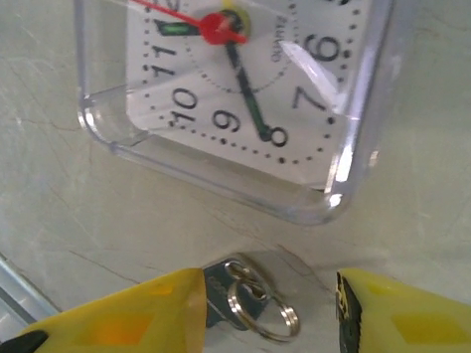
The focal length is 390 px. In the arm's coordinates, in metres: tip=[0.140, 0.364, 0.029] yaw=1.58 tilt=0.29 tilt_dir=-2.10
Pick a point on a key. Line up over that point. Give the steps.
Key: at (220, 286)
Spot straight below the gripper: (285, 247)
Error right in the image ≈ -0.020 m
Error up in the image ≈ -0.017 m
Image right, in the arm's axes = (cos(yaw), sin(yaw)) = (cos(1.58), sin(1.58)) = (-0.009, 1.000)
Image up, in the arm's axes = (-sin(yaw), cos(yaw)) = (-1.000, -0.009)
Move = error right × image right + error up × image up = -0.020 × (-0.009, 1.000) + (-0.017) × (-1.000, -0.009) = (0.017, -0.020) m
Target = tip + move = (0.140, 0.364) + (0.017, -0.020) = (0.157, 0.344) m
Length of the move = √(0.017² + (-0.020)²) = 0.026 m
Already lined up (within 0.02 m)? 0.026 ≥ 0.02, so no
